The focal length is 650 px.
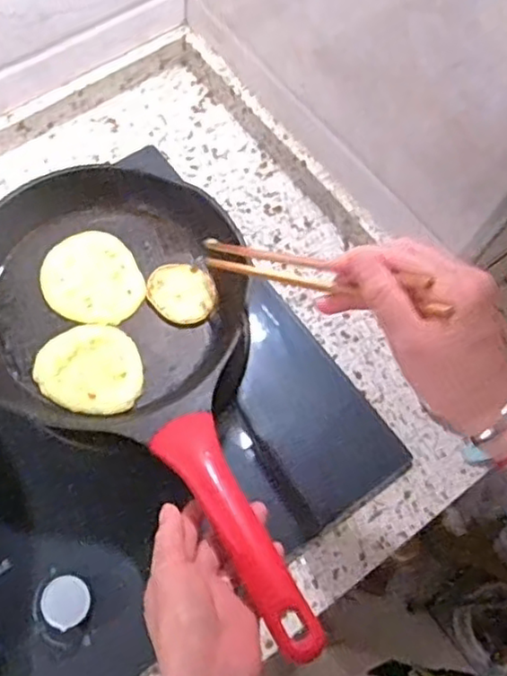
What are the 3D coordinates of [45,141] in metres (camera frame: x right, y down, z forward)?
(-0.243, -0.230, 0.743)

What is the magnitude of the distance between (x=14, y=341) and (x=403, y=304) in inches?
13.56

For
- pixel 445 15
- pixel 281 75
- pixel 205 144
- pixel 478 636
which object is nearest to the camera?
pixel 445 15

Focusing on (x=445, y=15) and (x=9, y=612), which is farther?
(x=9, y=612)

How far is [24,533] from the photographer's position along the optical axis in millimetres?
567

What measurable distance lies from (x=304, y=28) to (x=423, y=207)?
0.20 meters

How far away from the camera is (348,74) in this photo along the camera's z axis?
59.9 cm

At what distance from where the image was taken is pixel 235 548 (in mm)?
447

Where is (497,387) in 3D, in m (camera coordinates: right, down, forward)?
(0.139, 0.028, 0.386)

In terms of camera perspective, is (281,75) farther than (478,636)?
No

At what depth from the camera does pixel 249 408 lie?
63.3 cm

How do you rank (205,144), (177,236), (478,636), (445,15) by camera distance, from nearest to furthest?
1. (445,15)
2. (177,236)
3. (205,144)
4. (478,636)

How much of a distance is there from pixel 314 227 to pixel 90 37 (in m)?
0.32

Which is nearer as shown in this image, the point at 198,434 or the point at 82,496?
the point at 198,434

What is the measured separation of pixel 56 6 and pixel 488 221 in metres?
0.47

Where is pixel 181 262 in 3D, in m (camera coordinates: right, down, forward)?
(-0.068, -0.071, 0.612)

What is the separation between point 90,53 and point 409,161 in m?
0.37

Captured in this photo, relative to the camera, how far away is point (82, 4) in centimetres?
65.6

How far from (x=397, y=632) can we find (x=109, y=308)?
1.00 metres

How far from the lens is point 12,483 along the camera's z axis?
0.58m

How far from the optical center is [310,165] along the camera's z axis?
27.97 inches

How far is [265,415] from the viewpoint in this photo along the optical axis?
0.63 m

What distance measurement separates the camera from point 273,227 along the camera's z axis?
2.383 ft
